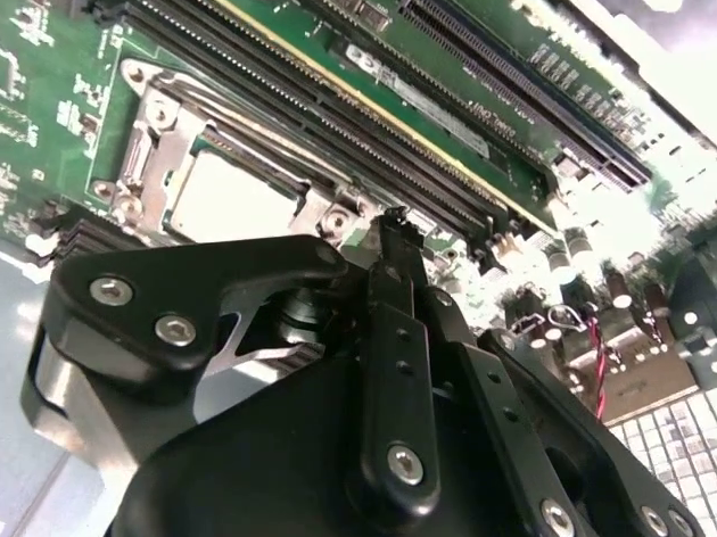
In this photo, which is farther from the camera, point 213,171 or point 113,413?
point 213,171

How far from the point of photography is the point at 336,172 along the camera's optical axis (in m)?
0.157

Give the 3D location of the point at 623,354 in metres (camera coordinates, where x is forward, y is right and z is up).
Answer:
(0.177, 0.105, -0.034)

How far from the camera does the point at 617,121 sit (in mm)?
132

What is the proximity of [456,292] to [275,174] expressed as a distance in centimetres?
8.3

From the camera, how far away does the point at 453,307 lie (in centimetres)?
12.6

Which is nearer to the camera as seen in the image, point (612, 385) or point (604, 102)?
point (604, 102)

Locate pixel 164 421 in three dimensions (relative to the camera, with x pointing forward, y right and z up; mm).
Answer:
(69, -30, -23)

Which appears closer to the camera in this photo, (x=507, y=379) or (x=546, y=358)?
(x=507, y=379)

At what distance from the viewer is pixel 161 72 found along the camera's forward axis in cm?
14.1

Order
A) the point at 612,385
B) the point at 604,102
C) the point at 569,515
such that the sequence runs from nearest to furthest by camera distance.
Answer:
1. the point at 569,515
2. the point at 604,102
3. the point at 612,385

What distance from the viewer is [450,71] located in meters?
0.130

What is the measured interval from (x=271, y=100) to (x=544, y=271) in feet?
0.389

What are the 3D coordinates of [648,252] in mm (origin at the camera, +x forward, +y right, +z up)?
(162, 105, 6)

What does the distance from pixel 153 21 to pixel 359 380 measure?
119 millimetres

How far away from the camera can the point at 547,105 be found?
0.122m

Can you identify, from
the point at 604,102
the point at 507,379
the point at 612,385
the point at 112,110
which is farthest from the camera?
the point at 612,385

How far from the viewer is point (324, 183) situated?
16.0 cm

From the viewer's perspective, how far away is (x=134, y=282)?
7.6 cm

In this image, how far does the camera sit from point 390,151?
0.479 feet

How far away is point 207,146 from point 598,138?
12.3 cm

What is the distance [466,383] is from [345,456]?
0.032 m
